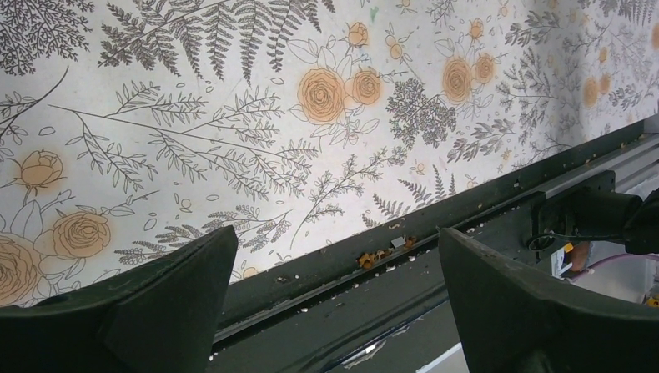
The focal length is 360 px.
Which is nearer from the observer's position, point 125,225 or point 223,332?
point 125,225

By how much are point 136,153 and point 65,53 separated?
5.9 centimetres

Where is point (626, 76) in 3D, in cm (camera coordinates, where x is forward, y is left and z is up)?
(50.9, -43.5, 16.1)

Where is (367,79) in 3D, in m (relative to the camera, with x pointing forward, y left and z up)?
(0.284, -0.030, 0.084)

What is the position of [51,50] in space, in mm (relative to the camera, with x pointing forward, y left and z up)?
(186, 141, 69)

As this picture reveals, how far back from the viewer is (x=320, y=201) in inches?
10.85

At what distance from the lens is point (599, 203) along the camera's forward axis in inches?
16.86

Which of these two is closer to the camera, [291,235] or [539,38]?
[291,235]

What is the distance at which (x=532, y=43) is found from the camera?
0.387 m

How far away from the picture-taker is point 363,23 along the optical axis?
27.5 centimetres

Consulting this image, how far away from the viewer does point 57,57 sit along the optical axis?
0.187 m

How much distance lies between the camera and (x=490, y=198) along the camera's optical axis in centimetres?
40.7

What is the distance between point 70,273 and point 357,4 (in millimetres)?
258

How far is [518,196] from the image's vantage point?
43.4 centimetres

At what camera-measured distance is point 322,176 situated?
27.4 cm

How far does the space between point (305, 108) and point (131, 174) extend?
121 millimetres

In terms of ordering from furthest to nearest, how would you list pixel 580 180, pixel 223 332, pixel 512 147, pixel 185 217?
1. pixel 580 180
2. pixel 512 147
3. pixel 223 332
4. pixel 185 217

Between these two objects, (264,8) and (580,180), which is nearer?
(264,8)

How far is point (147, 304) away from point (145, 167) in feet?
0.497

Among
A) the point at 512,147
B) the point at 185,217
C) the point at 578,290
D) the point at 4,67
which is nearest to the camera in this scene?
the point at 578,290

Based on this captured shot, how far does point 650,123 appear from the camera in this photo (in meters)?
0.619

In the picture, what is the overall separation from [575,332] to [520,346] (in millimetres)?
21

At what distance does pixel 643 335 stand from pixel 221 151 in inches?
8.77
